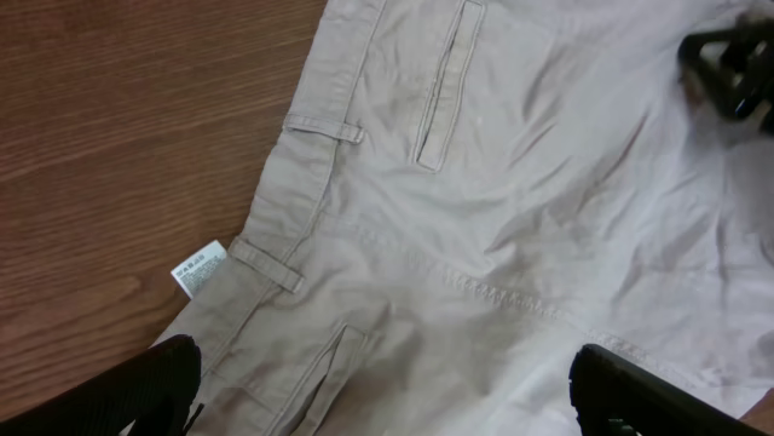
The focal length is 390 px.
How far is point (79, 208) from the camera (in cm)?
26.4
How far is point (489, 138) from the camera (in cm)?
30.6
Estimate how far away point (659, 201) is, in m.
0.322
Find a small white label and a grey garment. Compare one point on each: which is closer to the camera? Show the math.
Small white label: pixel (191, 273), depth ≈ 27.0 cm
Grey garment: pixel (512, 212), depth ≈ 30.4 cm
Depths: 27.0 < 30.4
Answer: small white label
